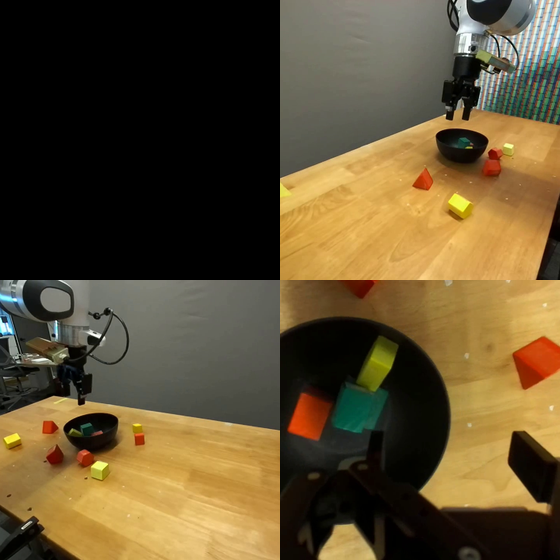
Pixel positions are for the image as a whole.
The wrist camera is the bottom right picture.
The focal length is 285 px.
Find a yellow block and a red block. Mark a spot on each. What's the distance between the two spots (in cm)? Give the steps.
Yellow block: at (379, 362), depth: about 21.6 cm
Red block: at (309, 415), depth: about 23.7 cm
Offset in the image plane: about 7.2 cm
Depth offset = 23.7 - 21.6 = 2.1 cm
Distance = sqrt(offset in the image plane^2 + depth offset^2) = sqrt(7.2^2 + 2.1^2) = 7.5 cm
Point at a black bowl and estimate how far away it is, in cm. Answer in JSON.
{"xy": [418, 450], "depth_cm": 27.2}
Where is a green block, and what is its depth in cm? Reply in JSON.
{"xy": [354, 406], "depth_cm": 22.0}
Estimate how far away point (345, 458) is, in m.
0.295
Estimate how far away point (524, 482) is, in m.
0.150
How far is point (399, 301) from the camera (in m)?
0.265
